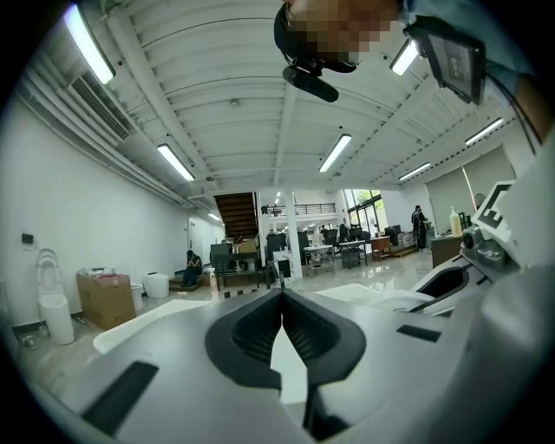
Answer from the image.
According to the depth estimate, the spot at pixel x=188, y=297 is 2.3 metres from the camera.
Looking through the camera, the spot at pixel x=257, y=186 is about 3.8 metres away.
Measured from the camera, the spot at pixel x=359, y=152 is 2.6 metres away.
